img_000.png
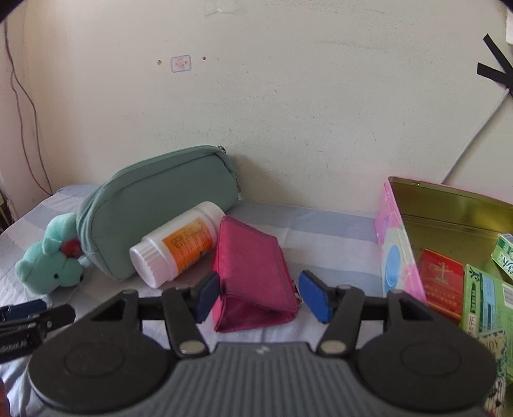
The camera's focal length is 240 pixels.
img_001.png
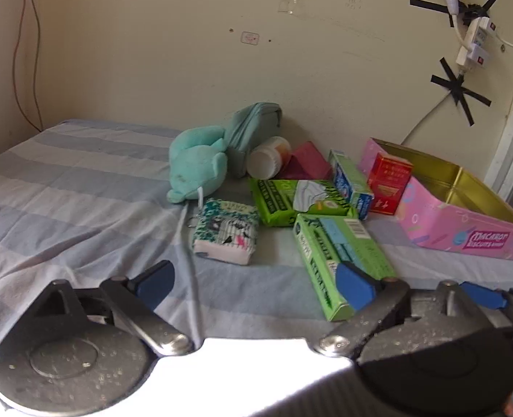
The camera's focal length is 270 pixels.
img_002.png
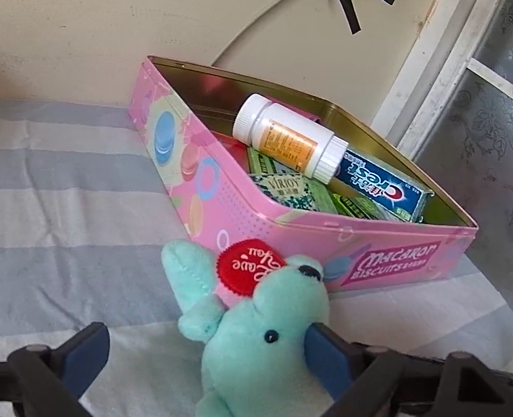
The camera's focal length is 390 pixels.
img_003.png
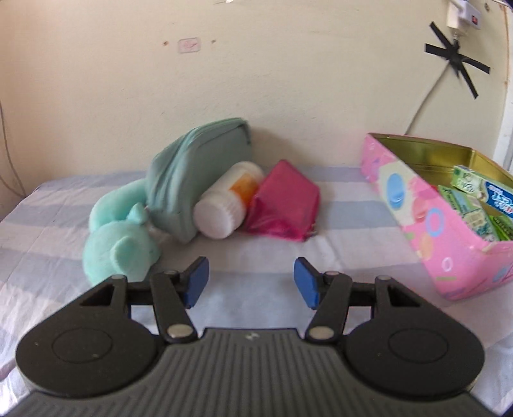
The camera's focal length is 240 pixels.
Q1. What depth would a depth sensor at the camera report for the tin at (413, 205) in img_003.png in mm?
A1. ~222 mm.

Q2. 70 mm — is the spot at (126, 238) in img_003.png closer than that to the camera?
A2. No.

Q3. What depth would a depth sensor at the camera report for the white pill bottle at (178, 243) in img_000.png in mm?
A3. ~183 mm.

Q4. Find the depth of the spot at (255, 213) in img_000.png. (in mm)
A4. ~310 mm.

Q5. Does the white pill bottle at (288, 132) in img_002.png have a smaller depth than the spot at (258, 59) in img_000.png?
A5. No.

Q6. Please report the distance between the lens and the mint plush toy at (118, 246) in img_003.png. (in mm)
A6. ~158 mm.

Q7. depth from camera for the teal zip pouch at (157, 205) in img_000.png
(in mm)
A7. ~213 mm.

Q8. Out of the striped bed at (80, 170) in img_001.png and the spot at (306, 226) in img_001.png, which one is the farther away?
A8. The striped bed at (80, 170) in img_001.png.

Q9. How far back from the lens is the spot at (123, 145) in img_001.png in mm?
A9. ~433 mm.

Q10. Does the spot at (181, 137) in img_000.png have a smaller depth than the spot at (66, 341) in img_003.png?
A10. No.

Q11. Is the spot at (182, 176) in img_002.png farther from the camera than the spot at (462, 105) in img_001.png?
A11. No.

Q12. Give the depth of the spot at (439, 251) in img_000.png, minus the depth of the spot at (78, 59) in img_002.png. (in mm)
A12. -143 mm.

